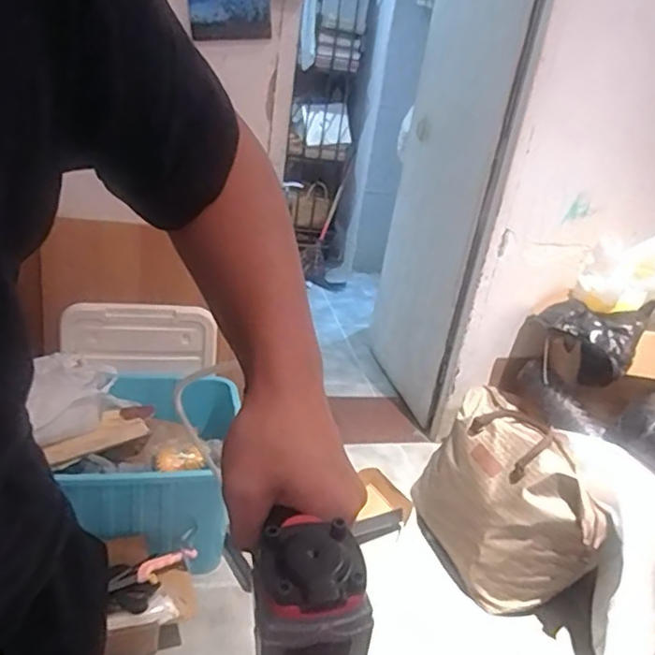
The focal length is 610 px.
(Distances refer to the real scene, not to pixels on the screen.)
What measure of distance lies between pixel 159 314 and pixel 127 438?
1.171ft

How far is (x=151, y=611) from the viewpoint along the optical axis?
139.0cm

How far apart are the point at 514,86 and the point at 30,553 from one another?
1925mm

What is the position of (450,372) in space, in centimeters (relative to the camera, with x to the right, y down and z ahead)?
(44.2, 16.3, 219.3)

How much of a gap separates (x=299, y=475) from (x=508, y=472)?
143.1cm

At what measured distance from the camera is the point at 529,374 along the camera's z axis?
1978 mm

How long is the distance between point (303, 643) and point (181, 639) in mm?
1380

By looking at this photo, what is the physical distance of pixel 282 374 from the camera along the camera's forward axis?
38.6 cm

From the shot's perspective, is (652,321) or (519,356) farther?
(519,356)

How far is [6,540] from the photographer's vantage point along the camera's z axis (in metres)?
0.492

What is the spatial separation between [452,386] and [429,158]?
0.881m

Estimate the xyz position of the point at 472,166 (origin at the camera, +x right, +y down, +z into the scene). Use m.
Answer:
(0.500, -0.558, 2.111)

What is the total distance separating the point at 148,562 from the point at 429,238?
5.142 ft

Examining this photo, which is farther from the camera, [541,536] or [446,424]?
[446,424]

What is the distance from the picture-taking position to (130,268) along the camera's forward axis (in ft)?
5.826

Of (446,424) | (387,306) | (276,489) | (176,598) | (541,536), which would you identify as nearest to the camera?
(276,489)

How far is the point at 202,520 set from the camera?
1.557 m

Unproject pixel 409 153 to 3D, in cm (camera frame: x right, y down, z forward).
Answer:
(34.5, -73.1, 257.3)

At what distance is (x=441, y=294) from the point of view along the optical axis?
2.357m

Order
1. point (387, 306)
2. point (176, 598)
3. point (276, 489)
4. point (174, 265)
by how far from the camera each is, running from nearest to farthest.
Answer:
point (276, 489), point (176, 598), point (174, 265), point (387, 306)

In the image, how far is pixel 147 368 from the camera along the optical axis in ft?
5.886

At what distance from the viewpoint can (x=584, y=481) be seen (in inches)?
62.29
